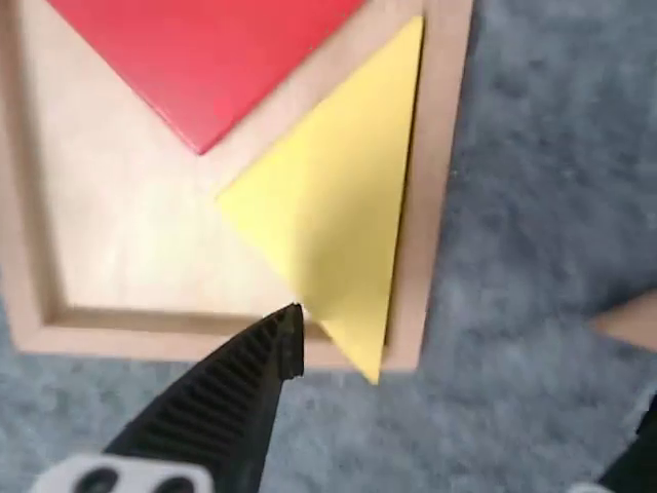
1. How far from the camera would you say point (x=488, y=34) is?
approximately 0.115m
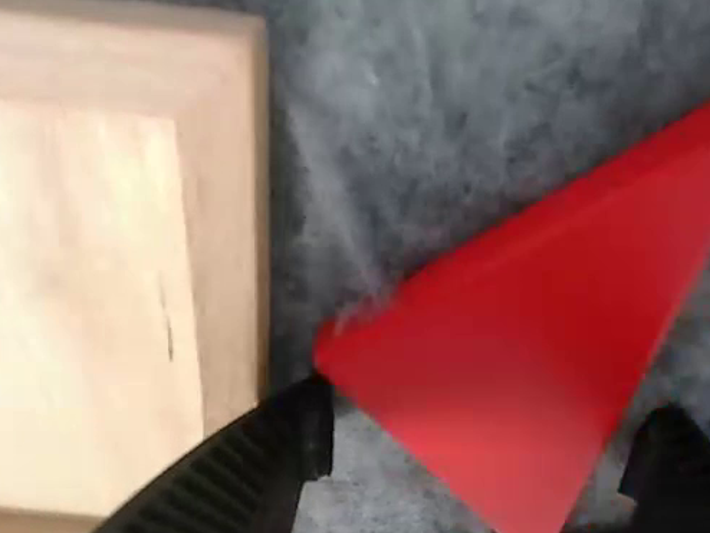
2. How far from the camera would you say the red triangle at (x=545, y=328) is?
approximately 0.090m
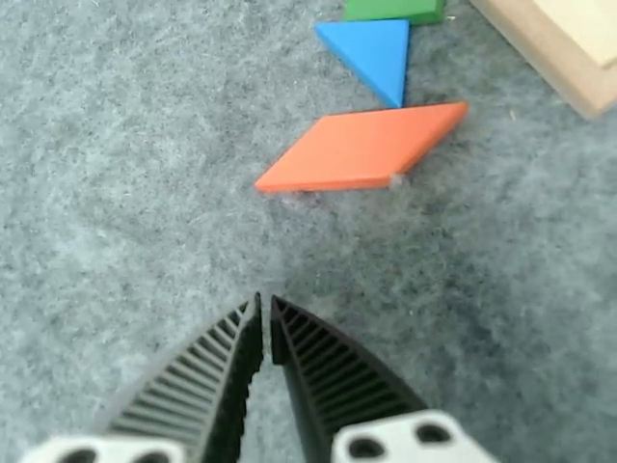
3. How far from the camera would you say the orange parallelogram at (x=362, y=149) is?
approximately 0.134m
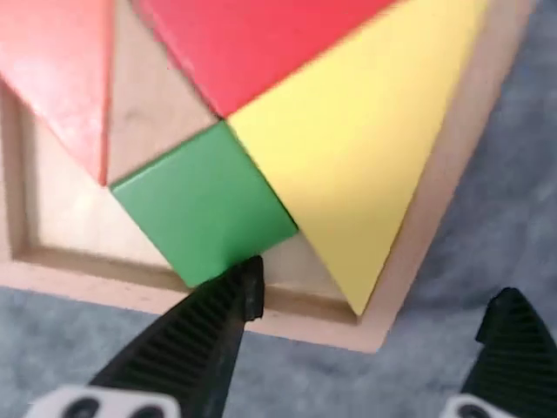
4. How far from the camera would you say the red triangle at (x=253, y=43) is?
approximately 0.087m
